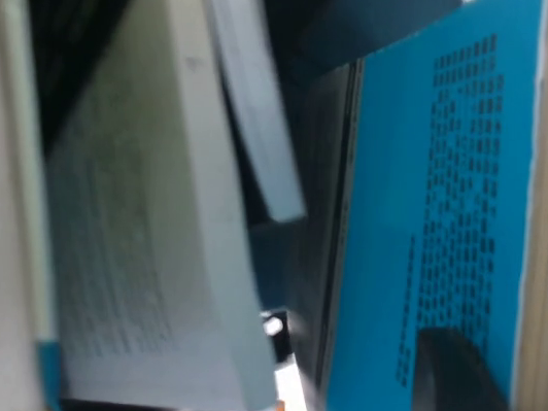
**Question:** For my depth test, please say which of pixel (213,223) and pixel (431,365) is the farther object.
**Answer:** My answer is pixel (213,223).

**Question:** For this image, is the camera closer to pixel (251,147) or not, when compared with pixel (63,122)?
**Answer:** yes

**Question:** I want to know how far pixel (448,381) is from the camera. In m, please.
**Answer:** 0.090 metres.

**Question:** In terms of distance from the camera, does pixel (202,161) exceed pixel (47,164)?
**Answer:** no

